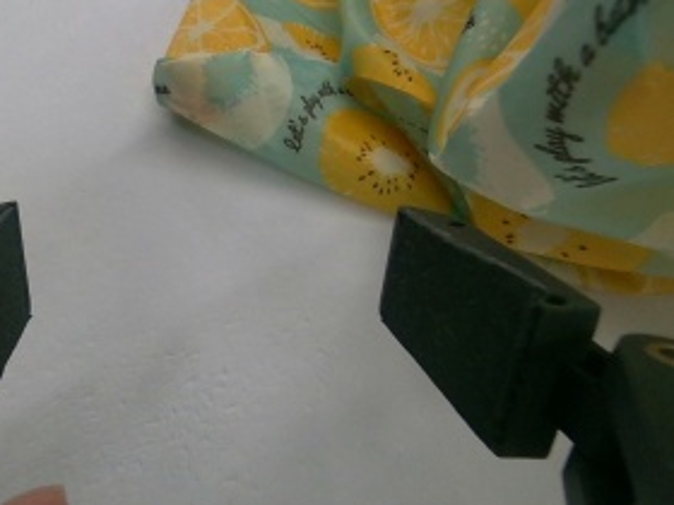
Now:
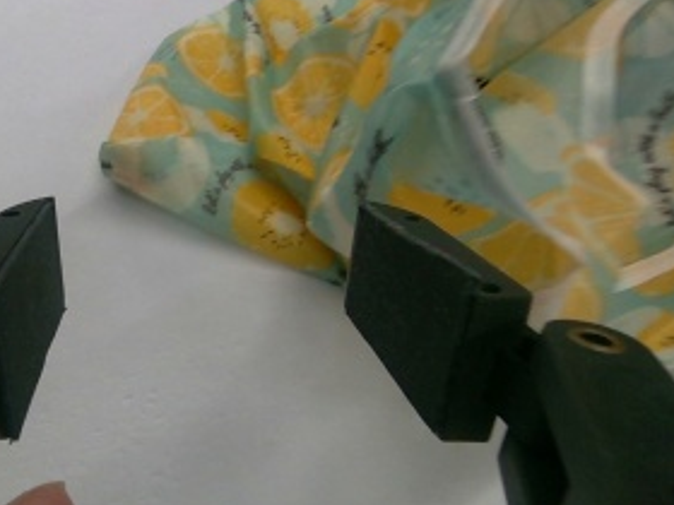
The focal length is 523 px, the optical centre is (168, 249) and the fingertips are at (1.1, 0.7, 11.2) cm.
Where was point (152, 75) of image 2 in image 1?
out of view
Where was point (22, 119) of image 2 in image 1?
[60, 37]
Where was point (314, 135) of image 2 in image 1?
[426, 50]
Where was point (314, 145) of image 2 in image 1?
[427, 61]
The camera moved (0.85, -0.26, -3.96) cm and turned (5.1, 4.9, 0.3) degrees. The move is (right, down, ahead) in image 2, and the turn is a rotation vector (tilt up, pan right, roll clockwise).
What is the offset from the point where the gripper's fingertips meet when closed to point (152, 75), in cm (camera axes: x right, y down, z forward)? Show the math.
In image 1: out of view, so can't triangulate
Estimated depth ≈ 24.3 cm
Right of the camera = (x − centre x) × depth / focal length = (152 − 168) × 24.3 / 523 = -0.7 cm
Down from the camera = (y − centre y) × depth / focal length = (75 − 249) × 24.3 / 523 = -8.1 cm
From the fingertips = (right, down, depth) − fingertips = (-0.7, -8.1, 24.3) − (1.1, 0.7, 11.2) = (-1.8, -8.8, 13.1) cm
Is that point where the fingertips would close? no
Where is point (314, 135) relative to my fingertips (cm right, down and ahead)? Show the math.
In image 1: (426, 50)
Lens distortion: small
With the camera's turn undone = (426, 50) rotated by (-5.1, -4.9, -0.3) degrees = (365, 107)
Disparity in x = 365 − 314 = 51 px
Pixels from centre = 365 − 168 = 197 px
Depth = (focal length × move right − pixels from centre × move ahead) / disparity = (523 × 0.85 − 197 × (-3.96)) / 51 = (444.55 − (-780.12)) / 51 = 1224.67 / 51 = 24.0 cm
Right of the camera = (x − centre x) × depth / focal length = (314 − 168) × 24.0 / 523 = 6.7 cm
Down from the camera = (y − centre y) × depth / focal length = (135 − 249) × 24.0 / 523 = -5.2 cm
From the fingertips = (right, down, depth) − fingertips = (6.7, -5.2, 24.0) − (1.1, 0.7, 11.2) = (5.6, -5.9, 12.8) cm
Is that point where the fingertips would close? no
